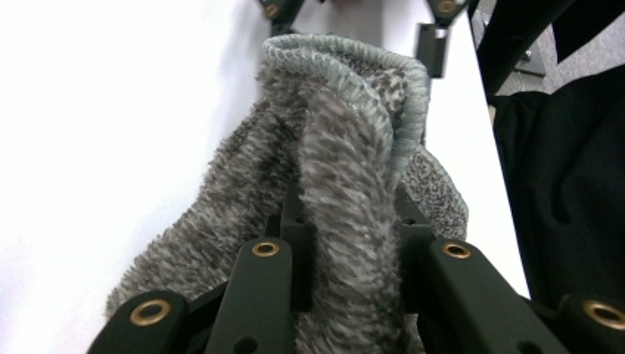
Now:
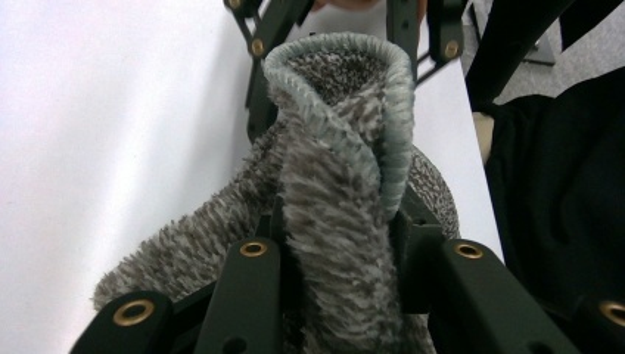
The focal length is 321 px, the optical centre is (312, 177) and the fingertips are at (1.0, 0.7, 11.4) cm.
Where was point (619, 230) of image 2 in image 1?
[619, 212]
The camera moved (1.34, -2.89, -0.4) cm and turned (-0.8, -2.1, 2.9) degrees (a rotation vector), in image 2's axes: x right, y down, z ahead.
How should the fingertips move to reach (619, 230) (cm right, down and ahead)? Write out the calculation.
In image 1: (619, 212)
Lens distortion: small
Without the rotation = (619, 212) rotated by (0.8, 2.1, -2.9) degrees = (643, 192)
Disparity in y = 192 - 230 = -38 px
Pixels from centre = 192 - 177 = 15 px
Depth = (focal length * move down - pixels from centre * move ahead) / disparity = (321 * (-2.89) - 15 * (-0.4)) / (-38) = (-927.69 - (-6)) / (-38) = -921.69 / (-38) = 24.3 cm
Right of the camera ~ 23.5 cm
Down from the camera ~ 4.1 cm
Offset = (right, down, depth) - fingertips = (23.5, 4.1, 24.3) - (1.0, 0.7, 11.4) = (22.5, 3.4, 12.9) cm
Would closing now pinch that exact spot? no
